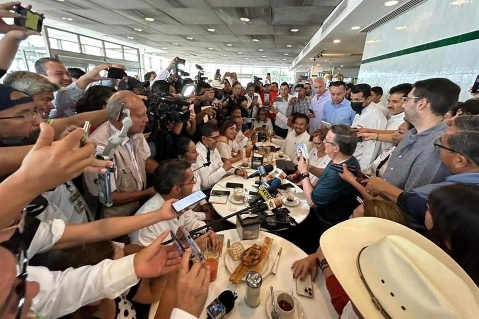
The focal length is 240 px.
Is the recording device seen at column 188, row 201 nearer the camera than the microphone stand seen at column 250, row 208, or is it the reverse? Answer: the recording device
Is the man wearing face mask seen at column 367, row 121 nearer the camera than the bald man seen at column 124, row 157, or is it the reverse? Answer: the bald man
